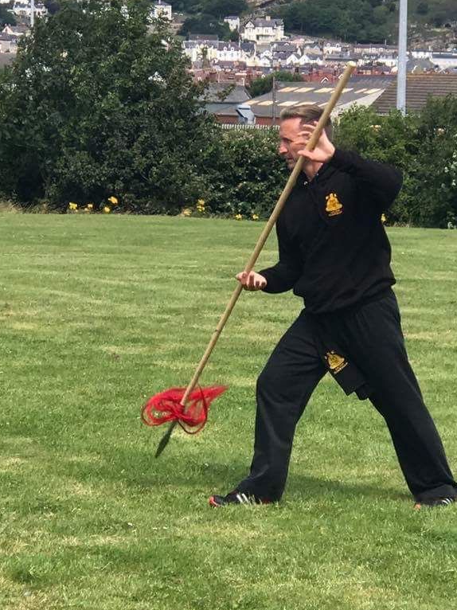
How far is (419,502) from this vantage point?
22.8 ft

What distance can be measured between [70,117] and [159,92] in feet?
7.58

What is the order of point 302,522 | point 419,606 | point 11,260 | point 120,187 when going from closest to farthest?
1. point 419,606
2. point 302,522
3. point 11,260
4. point 120,187

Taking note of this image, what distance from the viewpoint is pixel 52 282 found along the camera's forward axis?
15559mm

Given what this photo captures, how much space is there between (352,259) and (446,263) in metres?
12.5

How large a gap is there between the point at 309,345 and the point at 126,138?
79.7 ft

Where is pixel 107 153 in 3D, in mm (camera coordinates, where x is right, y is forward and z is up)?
(-2859, 30262, 3596)

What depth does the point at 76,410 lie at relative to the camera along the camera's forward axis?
29.9 ft

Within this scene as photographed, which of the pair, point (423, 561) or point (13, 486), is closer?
point (423, 561)

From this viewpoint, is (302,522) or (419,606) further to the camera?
(302,522)

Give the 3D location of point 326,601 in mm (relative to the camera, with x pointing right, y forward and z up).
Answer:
(411, 5370, -1248)

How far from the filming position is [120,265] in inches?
694

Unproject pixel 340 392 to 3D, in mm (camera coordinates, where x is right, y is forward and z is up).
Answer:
(894, 10191, -697)

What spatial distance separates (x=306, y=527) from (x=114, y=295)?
8.46 metres

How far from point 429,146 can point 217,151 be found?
17.0 feet

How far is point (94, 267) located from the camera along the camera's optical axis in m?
17.3

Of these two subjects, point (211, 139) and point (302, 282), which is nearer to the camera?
point (302, 282)

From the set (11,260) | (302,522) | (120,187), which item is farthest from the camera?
(120,187)

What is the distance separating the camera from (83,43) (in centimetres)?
3214

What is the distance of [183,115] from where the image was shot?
104ft

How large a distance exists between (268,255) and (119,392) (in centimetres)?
980

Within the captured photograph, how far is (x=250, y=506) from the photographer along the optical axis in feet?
22.4

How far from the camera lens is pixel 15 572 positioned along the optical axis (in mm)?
5515
